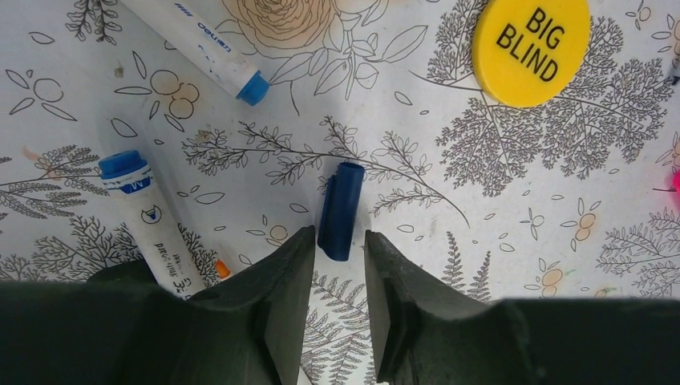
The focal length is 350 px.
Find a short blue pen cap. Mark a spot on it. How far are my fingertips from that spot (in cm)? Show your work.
Where the fingertips would meet: at (336, 239), depth ~ 14.9 cm
Short blue pen cap: at (343, 188), depth ~ 13.9 cm
Ahead = object depth - fingertip depth = 13.9 - 14.9 = -1.0 cm
Right of the fingertips ~ 0.3 cm
Down from the fingertips ~ -2.2 cm
Distance = sqrt(ahead**2 + right**2 + down**2) = sqrt((-1.0)**2 + 0.3**2 + (-2.2)**2) = 2.4 cm
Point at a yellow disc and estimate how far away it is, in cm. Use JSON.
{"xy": [532, 32], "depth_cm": 13.5}
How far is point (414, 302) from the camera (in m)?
0.072
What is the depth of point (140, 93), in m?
0.120
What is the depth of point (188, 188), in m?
0.135
